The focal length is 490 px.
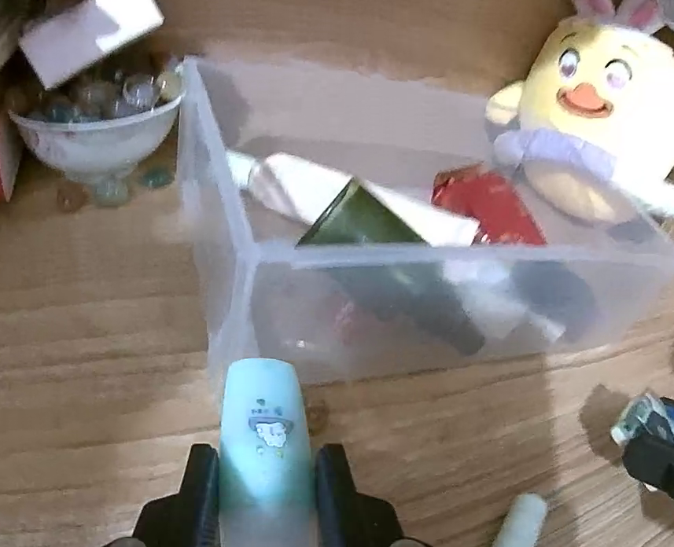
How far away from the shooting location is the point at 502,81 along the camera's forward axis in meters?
0.417

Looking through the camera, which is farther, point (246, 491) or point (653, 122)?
point (653, 122)

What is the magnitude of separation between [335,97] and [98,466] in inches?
8.97

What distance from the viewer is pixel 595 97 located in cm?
31.7

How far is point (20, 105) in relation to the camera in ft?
0.676

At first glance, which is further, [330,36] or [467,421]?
[330,36]

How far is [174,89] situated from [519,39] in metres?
0.318

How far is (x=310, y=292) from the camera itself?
0.471 feet

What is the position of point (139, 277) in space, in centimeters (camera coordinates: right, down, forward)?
(-9.2, 0.0, 21.4)

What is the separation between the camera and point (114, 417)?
6.23 inches

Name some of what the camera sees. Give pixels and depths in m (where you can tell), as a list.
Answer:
- cream tube (514, 534): 0.149 m
- dark green bottle (360, 221): 0.205 m
- clear plastic bin (237, 269)
- yellow plush chick (595, 137): 0.319 m
- small tube (267, 486): 0.107 m

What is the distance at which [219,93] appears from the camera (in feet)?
0.807

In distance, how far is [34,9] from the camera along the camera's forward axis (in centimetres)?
19.5

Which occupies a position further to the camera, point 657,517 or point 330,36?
point 330,36

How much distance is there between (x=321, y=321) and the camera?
6.18 inches

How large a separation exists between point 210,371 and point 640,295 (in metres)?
0.232

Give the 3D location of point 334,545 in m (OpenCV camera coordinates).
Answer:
(0.001, 0.050, 0.080)

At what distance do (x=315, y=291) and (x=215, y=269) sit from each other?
44mm
